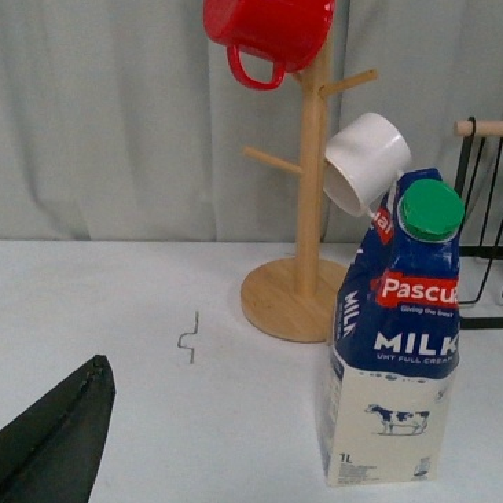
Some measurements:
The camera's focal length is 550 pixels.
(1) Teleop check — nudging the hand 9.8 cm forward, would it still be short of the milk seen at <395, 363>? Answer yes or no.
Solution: Yes.
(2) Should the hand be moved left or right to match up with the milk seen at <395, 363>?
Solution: In this image, the milk seen at <395, 363> sits on the gripper's right.
